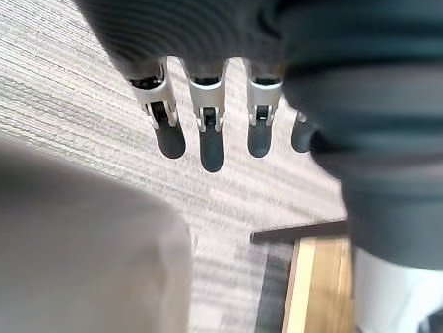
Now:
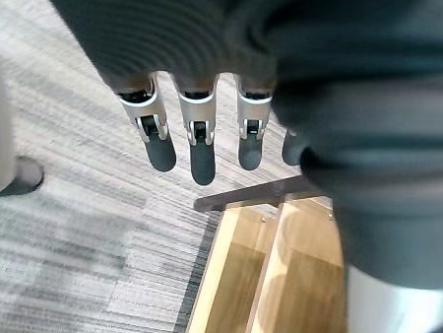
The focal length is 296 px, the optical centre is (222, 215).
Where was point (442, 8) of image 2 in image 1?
on the gripper
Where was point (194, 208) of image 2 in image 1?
[251, 242]
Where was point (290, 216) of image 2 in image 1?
hidden
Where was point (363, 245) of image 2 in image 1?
on the gripper
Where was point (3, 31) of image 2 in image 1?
[15, 46]
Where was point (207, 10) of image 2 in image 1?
on the gripper
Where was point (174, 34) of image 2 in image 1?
on the gripper
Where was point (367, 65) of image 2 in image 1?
on the gripper
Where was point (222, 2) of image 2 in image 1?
on the gripper
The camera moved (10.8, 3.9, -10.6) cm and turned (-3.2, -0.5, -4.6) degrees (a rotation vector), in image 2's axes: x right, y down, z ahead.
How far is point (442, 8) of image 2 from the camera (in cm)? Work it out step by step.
Match in image 1: it moves with the camera, so can't triangulate
Depth by eye ≈ 3.8 cm
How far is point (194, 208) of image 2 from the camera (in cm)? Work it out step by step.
Match in image 1: (251, 242)
Lens distortion: small
Without the rotation = (251, 242) rotated by (3.2, 0.5, 4.6) degrees = (252, 228)
Disparity in x = 252 - 194 = 58 px
Pixels from centre = 252 - 222 = 30 px
Depth = (focal length · move right - pixels from centre · move ahead) / disparity = (296 · 10.8 - 30 · (-10.6)) / 58 = (3196.8 - (-318)) / 58 = 3514.8 / 58 = 60.6 cm
